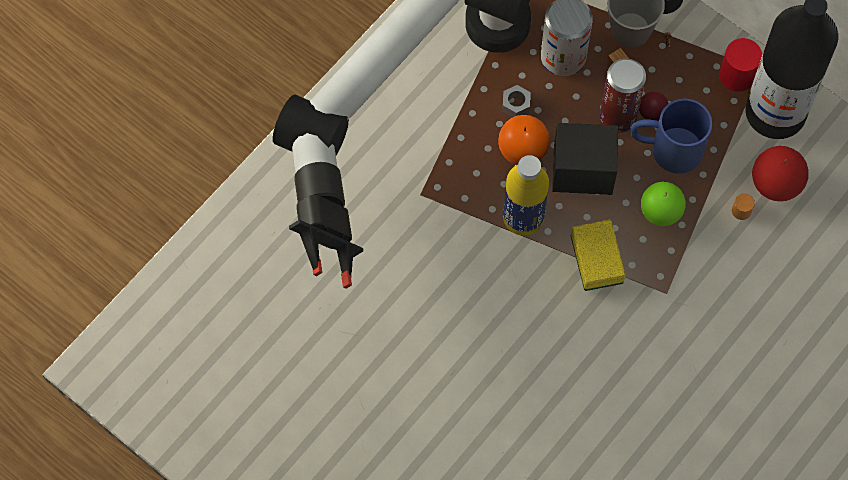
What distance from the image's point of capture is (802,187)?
2.73 metres

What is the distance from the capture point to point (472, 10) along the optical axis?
2.84m

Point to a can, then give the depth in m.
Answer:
(566, 36), 2.729 m

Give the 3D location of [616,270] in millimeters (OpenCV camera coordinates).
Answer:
(263, 42, 2695)

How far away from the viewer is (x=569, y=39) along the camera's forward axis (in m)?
2.73

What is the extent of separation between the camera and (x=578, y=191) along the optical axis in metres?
2.77

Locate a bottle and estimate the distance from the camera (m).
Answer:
[791,69], 2.609 m

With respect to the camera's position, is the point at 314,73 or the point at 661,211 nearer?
the point at 661,211

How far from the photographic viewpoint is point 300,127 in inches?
102.21

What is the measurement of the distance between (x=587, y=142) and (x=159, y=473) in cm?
73.3

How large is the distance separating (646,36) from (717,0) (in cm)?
77.8

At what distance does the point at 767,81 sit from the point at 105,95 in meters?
1.48

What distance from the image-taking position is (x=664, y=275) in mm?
2725

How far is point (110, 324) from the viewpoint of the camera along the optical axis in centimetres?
270.1

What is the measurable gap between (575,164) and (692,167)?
0.19 meters

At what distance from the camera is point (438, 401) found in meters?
2.66

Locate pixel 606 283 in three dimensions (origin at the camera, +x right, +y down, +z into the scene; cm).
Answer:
(25.0, 6.0, 270.4)

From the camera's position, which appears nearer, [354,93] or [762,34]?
[354,93]

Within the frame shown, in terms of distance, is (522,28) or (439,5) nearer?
(439,5)
